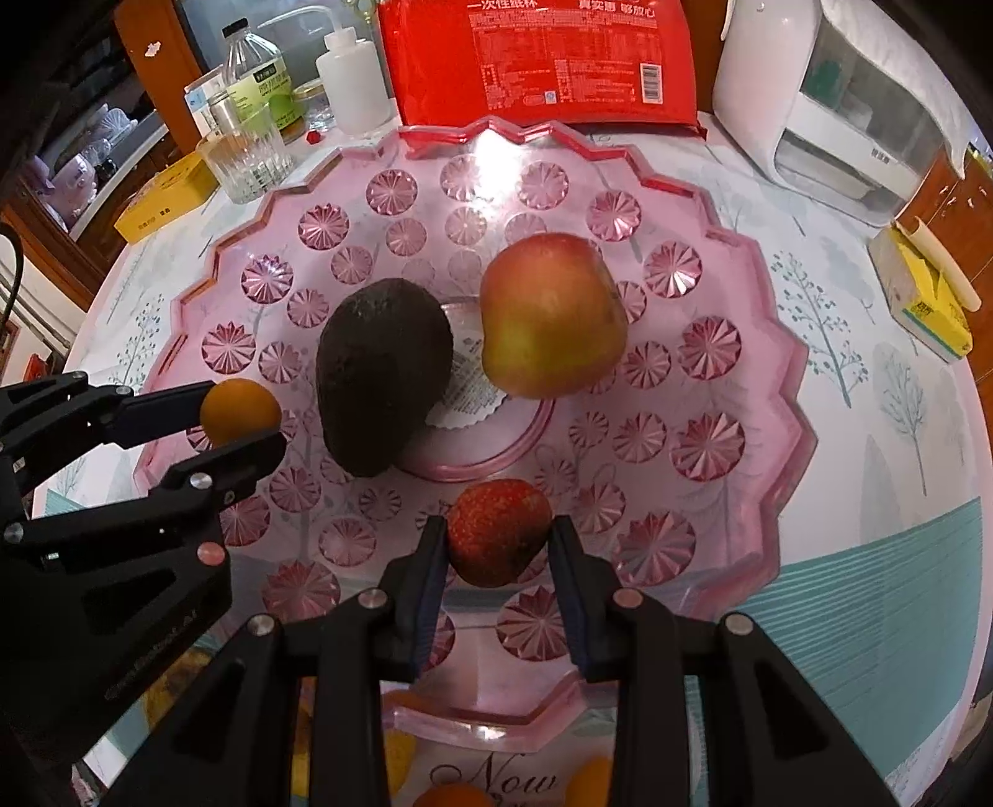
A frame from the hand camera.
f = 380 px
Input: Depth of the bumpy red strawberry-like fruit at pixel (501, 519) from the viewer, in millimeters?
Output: ~102 mm
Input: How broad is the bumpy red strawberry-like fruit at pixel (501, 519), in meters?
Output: ~0.028 m
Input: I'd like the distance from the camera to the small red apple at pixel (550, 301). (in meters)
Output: ~0.123 m
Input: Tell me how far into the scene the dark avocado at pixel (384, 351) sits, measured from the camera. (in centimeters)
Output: ~13.1 cm
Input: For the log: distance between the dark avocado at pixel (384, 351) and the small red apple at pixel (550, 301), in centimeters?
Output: ~6.1 cm
